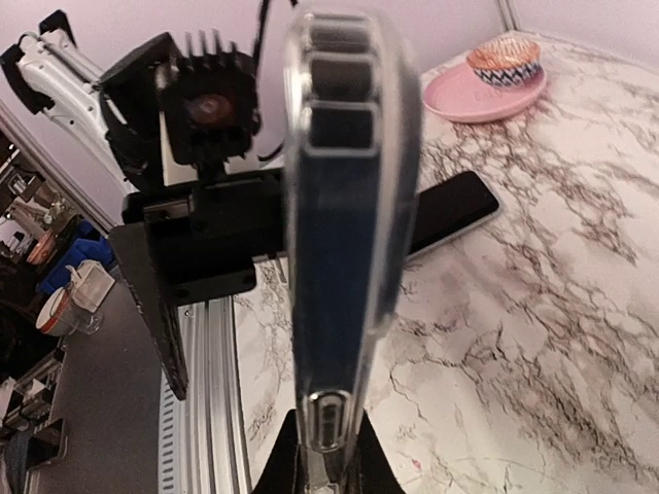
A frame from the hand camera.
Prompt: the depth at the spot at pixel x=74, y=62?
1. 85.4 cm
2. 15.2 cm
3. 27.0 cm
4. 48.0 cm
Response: 3.

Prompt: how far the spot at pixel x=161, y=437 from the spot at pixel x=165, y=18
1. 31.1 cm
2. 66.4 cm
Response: 2.

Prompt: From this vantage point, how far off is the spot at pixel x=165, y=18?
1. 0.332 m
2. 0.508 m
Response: 2.

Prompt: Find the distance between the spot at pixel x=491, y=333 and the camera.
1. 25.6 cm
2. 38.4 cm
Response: 1.

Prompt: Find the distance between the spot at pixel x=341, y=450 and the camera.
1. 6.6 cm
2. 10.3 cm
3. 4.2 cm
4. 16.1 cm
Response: 1.

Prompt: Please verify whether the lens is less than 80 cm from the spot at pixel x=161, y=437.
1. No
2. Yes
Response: 2.

